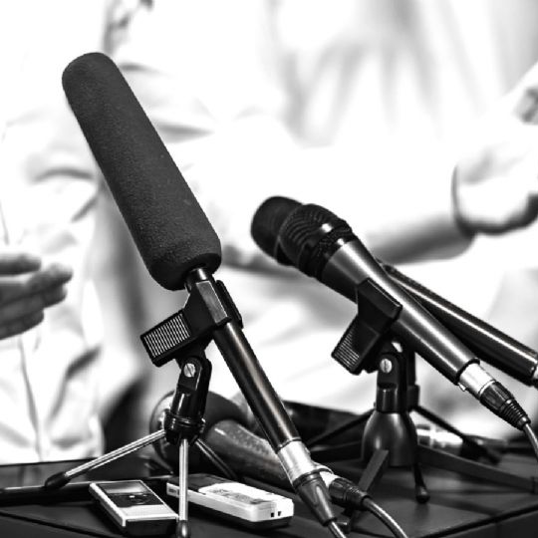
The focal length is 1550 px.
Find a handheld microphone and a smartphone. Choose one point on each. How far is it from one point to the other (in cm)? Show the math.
Handheld microphone: pixel (177, 240), depth: about 107.8 cm
Smartphone: pixel (38, 472), depth: about 119.6 cm
Gap across the image: about 20.6 cm
Depth gap = 119.6 - 107.8 = 11.8 cm
Total distance = sqrt(gap across the image^2 + depth gap^2) = sqrt(20.6^2 + 11.8^2) = 23.7 cm
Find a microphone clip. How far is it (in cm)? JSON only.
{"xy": [191, 321], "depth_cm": 106.2}
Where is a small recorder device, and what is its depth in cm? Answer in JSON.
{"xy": [235, 501], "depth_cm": 107.4}
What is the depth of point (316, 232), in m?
1.204
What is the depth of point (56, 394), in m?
1.598
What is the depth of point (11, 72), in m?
1.602
